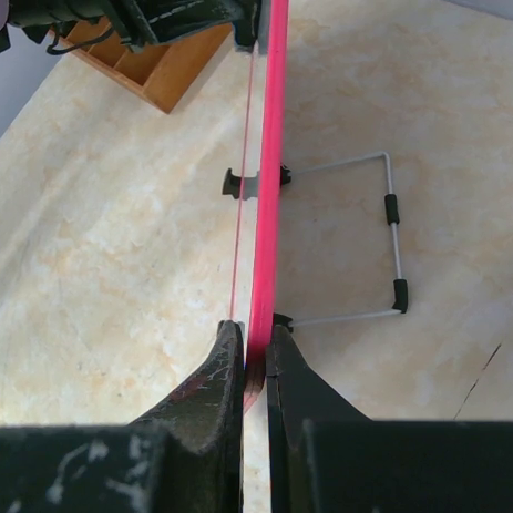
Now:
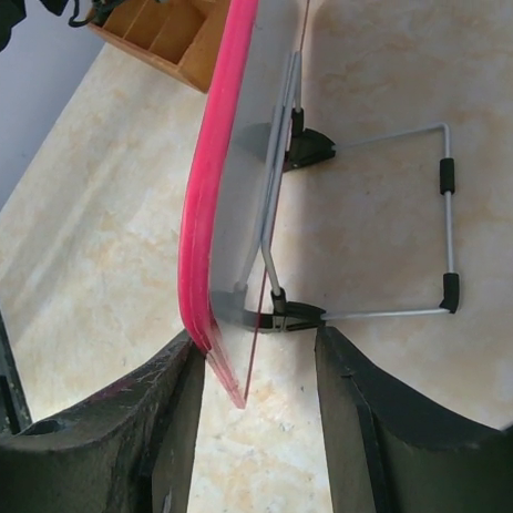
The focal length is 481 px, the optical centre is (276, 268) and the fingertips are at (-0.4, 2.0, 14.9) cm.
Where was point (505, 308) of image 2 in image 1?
[427, 327]
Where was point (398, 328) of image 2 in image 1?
[338, 340]
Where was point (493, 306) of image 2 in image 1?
[417, 324]
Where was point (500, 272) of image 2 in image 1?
[424, 296]
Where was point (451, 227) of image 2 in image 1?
[398, 252]
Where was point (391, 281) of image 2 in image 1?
[334, 301]
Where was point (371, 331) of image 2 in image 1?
[315, 342]
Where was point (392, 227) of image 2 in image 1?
[335, 253]
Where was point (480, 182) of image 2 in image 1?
[411, 218]
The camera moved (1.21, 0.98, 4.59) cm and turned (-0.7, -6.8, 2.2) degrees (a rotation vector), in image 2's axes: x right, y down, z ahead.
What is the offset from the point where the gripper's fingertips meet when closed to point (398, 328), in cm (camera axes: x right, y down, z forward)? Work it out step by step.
Same point in image 1: (338, 340)
Lens distortion: small
With the camera's turn undone = (338, 340) rotated by (0.7, 6.8, -2.2) degrees = (400, 332)
Disparity in y = 332 − 328 = 4 px, too small to triangulate
Depth ≈ 34.4 cm
Right of the camera = (x − centre x) × depth / focal length = (398 − 276) × 34.4 / 481 = 8.7 cm
Down from the camera = (y − centre y) × depth / focal length = (328 − 268) × 34.4 / 481 = 4.3 cm
Offset = (right, down, depth) − fingertips = (8.7, 4.3, 34.4) − (-0.4, 2.0, 14.9) = (9.1, 2.3, 19.5) cm
Between the fingers? no
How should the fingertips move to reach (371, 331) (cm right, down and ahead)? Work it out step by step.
Same point in image 1: (315, 342)
Lens distortion: small
With the camera's turn undone = (315, 342) rotated by (0.7, 6.8, -2.2) degrees = (376, 335)
Disparity in x = 376 − 371 = 5 px, too small to triangulate
Depth ≈ 35.6 cm
Right of the camera = (x − centre x) × depth / focal length = (371 − 276) × 35.6 / 481 = 7.0 cm
Down from the camera = (y − centre y) × depth / focal length = (331 − 268) × 35.6 / 481 = 4.7 cm
Offset = (right, down, depth) − fingertips = (7.0, 4.7, 35.6) − (-0.4, 2.0, 14.9) = (7.4, 2.7, 20.7) cm
Between the fingers? no
